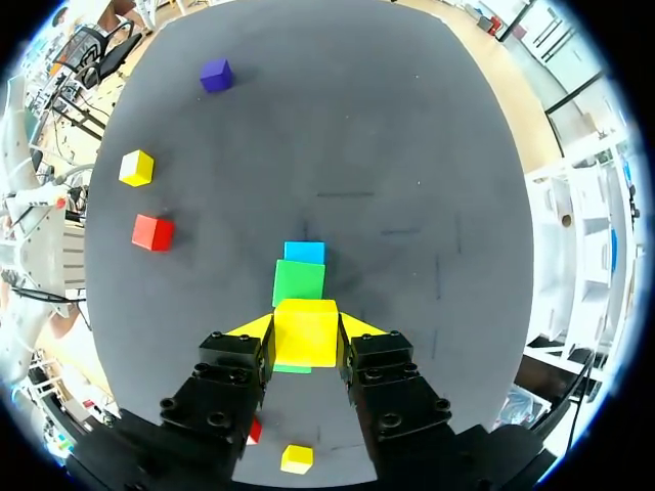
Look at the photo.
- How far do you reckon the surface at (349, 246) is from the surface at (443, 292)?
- ~11.1 cm
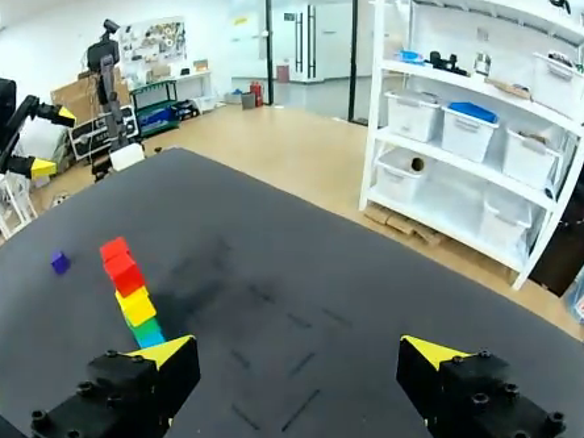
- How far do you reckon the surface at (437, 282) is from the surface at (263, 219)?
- ~30.9 cm
